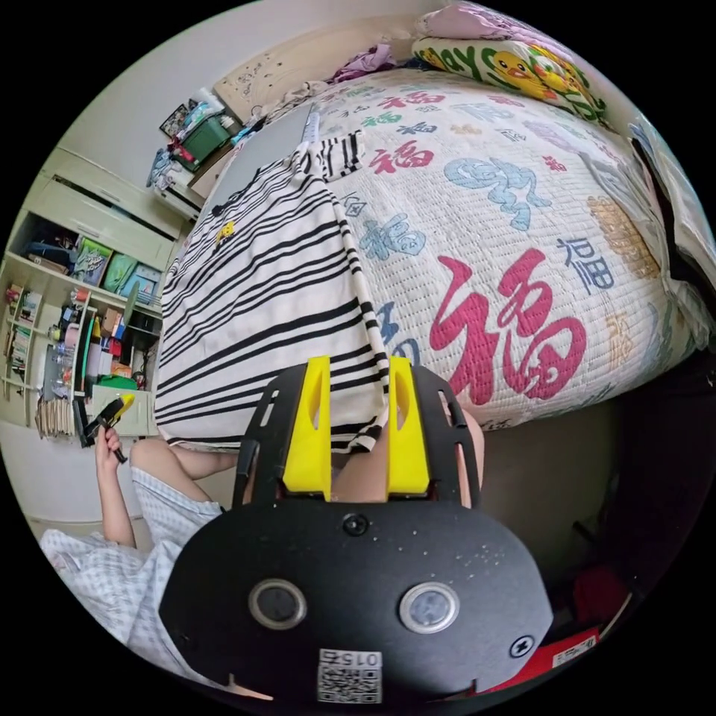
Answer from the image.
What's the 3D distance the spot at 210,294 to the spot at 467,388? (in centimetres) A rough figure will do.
Best guess: 47 centimeters.
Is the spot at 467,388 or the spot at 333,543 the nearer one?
the spot at 333,543
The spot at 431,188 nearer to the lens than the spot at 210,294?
yes
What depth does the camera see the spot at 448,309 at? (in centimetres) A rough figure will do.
About 21 centimeters.
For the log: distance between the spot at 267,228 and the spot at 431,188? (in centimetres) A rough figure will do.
Roughly 29 centimeters.
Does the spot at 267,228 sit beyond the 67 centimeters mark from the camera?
no
